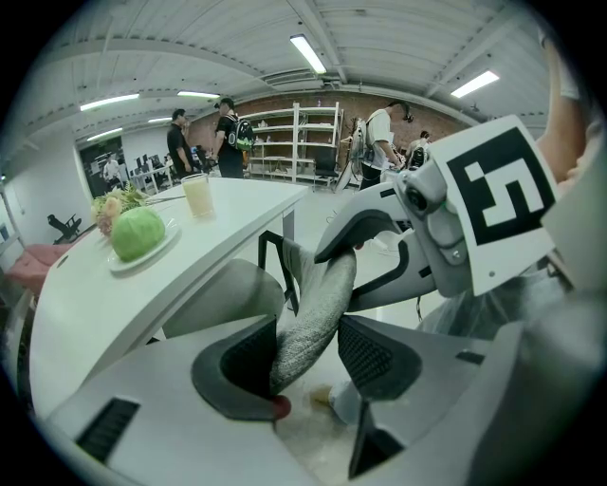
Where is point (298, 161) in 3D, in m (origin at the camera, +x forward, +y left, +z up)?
(3.478, 0.139, 2.177)

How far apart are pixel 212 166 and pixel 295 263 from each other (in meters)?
5.538

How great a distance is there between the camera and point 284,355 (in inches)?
2.95

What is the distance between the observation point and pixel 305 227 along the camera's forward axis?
5.844ft

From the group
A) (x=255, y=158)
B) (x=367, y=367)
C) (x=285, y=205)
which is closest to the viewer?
(x=367, y=367)

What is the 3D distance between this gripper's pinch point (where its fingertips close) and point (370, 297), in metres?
0.051

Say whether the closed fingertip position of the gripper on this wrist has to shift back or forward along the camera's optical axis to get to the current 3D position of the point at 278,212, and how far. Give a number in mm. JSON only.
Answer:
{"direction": "forward", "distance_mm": 222}

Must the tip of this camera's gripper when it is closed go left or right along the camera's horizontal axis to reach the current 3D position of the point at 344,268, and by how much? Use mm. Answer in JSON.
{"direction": "right", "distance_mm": 29}

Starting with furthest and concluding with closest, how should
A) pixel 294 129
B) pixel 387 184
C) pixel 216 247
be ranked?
1. pixel 294 129
2. pixel 216 247
3. pixel 387 184

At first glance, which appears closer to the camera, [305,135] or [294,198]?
[294,198]

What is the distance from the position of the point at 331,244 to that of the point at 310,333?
91 millimetres

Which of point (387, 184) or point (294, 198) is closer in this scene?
point (387, 184)

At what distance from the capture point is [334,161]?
2.923m

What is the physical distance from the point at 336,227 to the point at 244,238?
0.168m

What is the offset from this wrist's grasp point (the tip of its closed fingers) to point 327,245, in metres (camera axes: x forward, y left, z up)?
(0.041, -0.018, 0.052)

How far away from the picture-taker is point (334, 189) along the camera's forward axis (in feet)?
10.596

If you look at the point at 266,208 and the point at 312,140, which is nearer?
the point at 266,208

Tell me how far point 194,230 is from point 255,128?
455.0 centimetres

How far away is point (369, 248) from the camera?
4.881ft

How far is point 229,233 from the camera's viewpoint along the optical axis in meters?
0.216

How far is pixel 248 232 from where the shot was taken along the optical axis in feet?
0.810

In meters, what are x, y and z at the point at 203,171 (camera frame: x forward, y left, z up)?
(3.960, 3.404, 2.467)

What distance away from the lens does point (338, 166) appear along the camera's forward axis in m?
3.276

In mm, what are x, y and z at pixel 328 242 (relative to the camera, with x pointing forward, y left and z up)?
(151, -27, 1)

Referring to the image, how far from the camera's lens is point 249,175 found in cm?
401.9

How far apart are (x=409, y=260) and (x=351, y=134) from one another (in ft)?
12.907
